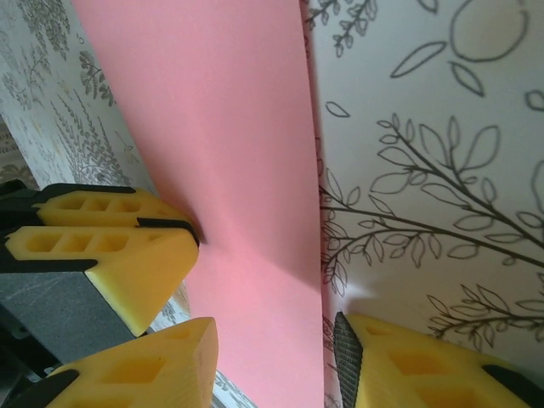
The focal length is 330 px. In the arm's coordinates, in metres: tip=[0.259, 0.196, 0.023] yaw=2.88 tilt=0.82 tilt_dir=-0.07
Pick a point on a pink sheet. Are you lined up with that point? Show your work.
Pink sheet: at (206, 76)
Spot straight below the gripper: (310, 302)
Error right in the image ≈ -0.039 m
Error up in the image ≈ 0.061 m
Image right, in the arm's axes = (cos(yaw), sin(yaw)) = (cos(2.88), sin(2.88)) = (-0.966, 0.259)
Image up, in the arm's axes = (-sin(yaw), cos(yaw)) = (-0.259, -0.966)
Move = error right × image right + error up × image up = -0.039 × (-0.966, 0.259) + 0.061 × (-0.259, -0.966) = (0.022, -0.069) m
New position = tip + move = (0.259, 0.196) + (0.022, -0.069) = (0.281, 0.127) m
Distance to move = √(0.022² + (-0.069)²) = 0.072 m
Lined up (within 0.02 m)? 0.072 ≥ 0.02, so no
